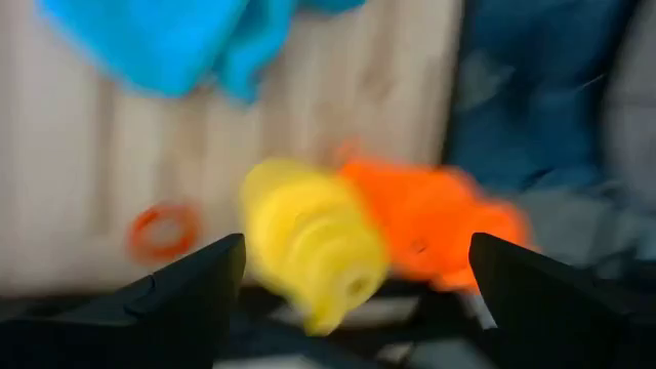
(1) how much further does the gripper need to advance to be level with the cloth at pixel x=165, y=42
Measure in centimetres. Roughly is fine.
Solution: 16
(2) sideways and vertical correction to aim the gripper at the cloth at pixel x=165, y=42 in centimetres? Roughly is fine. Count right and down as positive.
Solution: (-13, -7)
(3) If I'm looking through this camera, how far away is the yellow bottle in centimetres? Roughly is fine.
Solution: 14
